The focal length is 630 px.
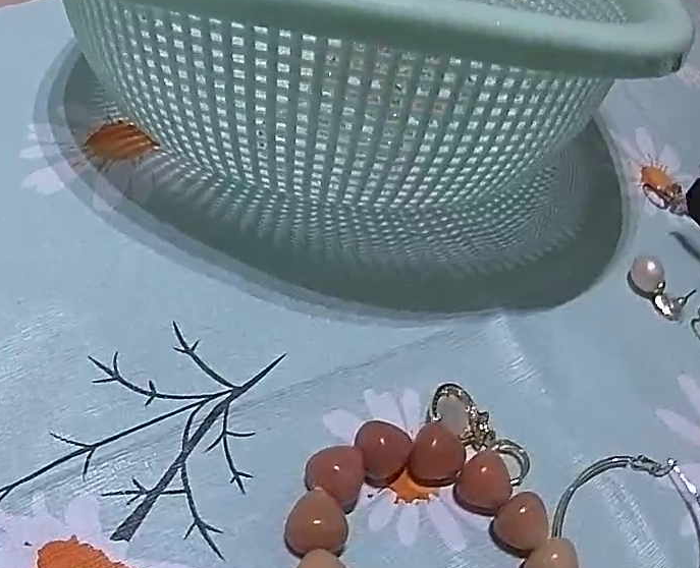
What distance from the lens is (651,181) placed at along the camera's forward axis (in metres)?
0.24

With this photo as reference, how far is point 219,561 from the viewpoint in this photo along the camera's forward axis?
10.8 cm

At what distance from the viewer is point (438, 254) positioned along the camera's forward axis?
179 millimetres

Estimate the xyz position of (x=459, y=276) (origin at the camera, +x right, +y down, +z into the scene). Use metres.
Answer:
(0.031, -0.003, 0.175)

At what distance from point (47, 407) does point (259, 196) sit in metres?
0.09

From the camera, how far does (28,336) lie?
0.13 meters

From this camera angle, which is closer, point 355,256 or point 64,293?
point 64,293

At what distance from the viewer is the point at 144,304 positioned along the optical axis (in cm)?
14.5

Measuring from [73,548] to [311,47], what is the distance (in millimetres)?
106

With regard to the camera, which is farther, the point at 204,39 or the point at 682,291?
the point at 682,291

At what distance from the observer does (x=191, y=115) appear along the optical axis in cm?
14.8

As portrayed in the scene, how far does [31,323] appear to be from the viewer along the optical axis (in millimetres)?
134

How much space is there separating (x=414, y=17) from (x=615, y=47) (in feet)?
0.15

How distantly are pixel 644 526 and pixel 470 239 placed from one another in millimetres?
93

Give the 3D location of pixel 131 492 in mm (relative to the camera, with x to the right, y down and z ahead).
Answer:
(-42, 41, 113)

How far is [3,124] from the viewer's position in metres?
0.18

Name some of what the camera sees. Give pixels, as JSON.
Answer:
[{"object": "empty basket", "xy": [664, 35]}]

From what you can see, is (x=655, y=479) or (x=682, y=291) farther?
(x=682, y=291)
